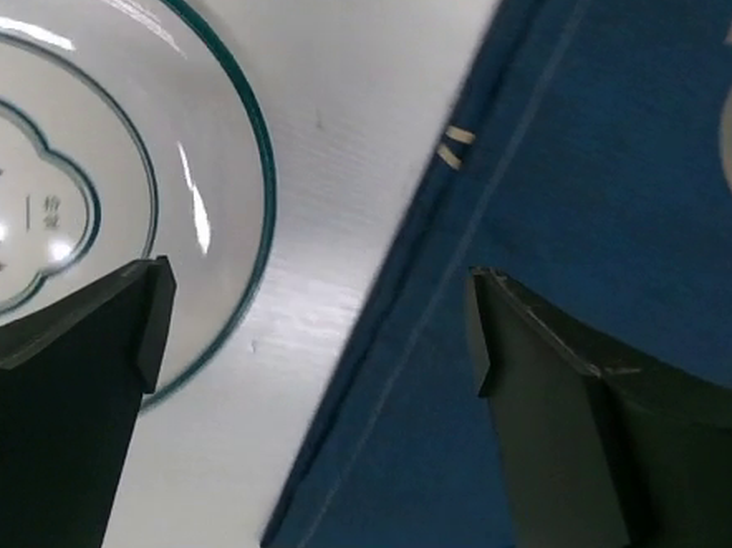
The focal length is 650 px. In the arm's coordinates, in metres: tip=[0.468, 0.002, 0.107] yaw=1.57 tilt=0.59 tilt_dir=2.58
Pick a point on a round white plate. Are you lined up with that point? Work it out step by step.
Round white plate: pixel (35, 124)
Spot straight below the gripper: (233, 157)
Offset right in the image ~ -0.063 m
Offset up in the image ~ 0.018 m
Image right, in the arm's axes = (cos(yaw), sin(yaw)) = (cos(1.57), sin(1.57)) = (0.001, 1.000)
Image up, in the arm's axes = (-sin(yaw), cos(yaw)) = (-1.000, 0.001)
Move = offset right * image right + offset up * image up = -0.063 * (0.001, 1.000) + 0.018 * (-1.000, 0.001) = (-0.018, -0.063) m
Target = tip + move = (0.468, 0.002) + (-0.018, -0.063) = (0.450, -0.061) m
Distance to move = sqrt((-0.018)**2 + (-0.063)**2) = 0.066 m
Lined up (within 0.02 m)? 0.066 >= 0.02, so no
